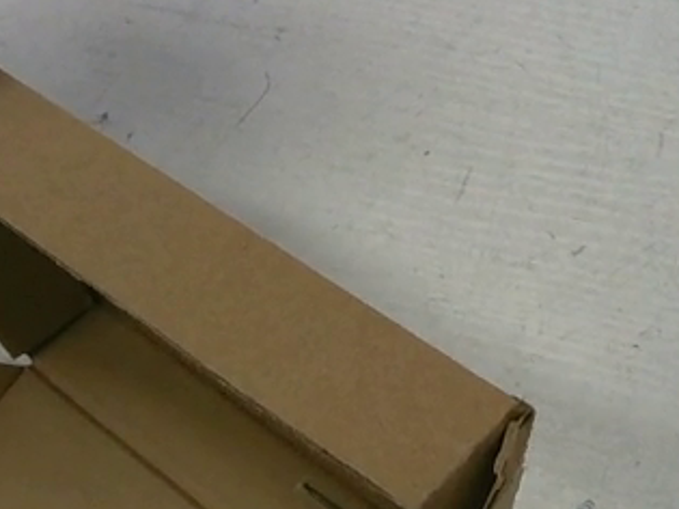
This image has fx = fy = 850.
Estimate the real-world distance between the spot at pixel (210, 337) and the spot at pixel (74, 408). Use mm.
109
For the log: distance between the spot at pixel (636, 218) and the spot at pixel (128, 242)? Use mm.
128
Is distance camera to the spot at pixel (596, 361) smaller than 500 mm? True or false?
true
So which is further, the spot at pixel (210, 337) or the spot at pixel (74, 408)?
spot at pixel (74, 408)
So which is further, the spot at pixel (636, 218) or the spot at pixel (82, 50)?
spot at pixel (82, 50)
